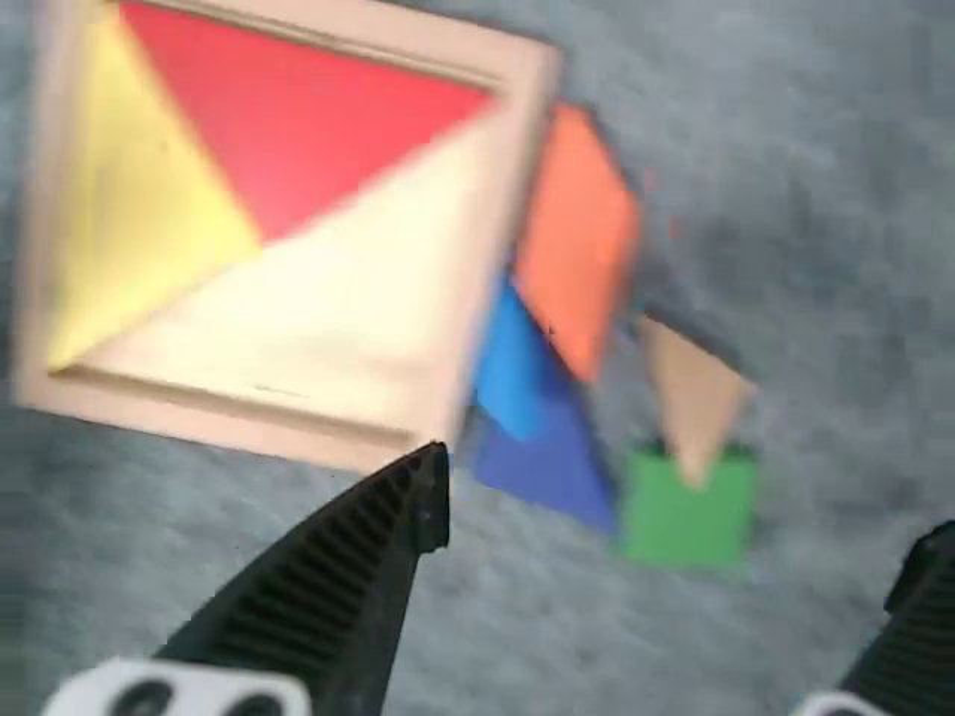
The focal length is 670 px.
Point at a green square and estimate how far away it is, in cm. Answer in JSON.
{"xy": [675, 525], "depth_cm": 19.8}
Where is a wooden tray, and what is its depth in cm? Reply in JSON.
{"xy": [181, 373], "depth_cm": 19.4}
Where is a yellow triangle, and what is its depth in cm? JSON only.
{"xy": [154, 223], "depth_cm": 18.5}
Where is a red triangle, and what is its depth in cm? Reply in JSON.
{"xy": [300, 123], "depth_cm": 17.4}
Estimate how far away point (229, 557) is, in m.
0.212
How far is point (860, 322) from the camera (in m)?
0.191
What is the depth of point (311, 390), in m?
0.194
